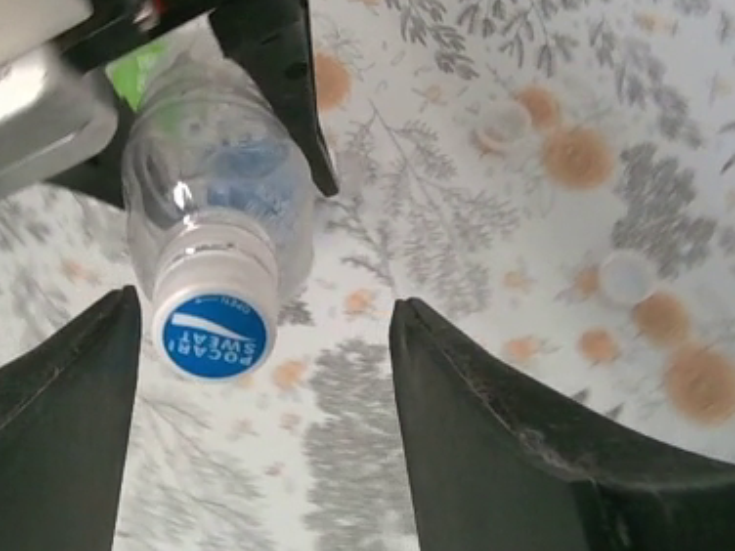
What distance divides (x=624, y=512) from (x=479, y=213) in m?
0.428

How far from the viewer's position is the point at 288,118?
24.4cm

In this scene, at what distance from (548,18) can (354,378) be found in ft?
0.892

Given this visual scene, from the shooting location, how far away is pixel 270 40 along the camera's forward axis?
0.645 feet

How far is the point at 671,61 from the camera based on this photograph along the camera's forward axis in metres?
0.506

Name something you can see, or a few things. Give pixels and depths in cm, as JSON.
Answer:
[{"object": "blue-label bottle", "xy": [221, 188], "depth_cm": 20.1}, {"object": "white cap", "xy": [214, 331], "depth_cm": 17.6}]

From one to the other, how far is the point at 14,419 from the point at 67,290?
410mm

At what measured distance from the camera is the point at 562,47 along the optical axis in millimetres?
510

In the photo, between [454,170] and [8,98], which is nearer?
[8,98]

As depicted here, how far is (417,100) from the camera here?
50.0 centimetres

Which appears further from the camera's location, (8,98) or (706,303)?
(706,303)

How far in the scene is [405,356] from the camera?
0.440ft

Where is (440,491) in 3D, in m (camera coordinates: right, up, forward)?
(0.010, -0.030, 0.111)

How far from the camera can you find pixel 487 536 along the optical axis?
0.088 meters

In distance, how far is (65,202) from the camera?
48.2 cm

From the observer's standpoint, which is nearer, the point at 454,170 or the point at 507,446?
the point at 507,446

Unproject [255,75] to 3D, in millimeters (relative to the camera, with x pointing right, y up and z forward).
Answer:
(-33, 58, 217)

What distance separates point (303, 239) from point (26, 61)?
0.345 ft
